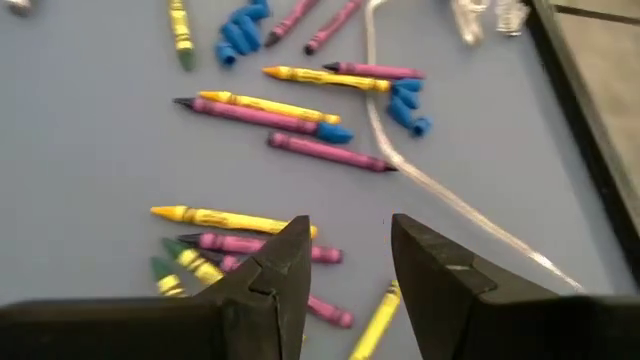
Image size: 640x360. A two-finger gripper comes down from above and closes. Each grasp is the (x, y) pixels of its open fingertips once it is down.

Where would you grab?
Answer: [[348, 60], [349, 104]]

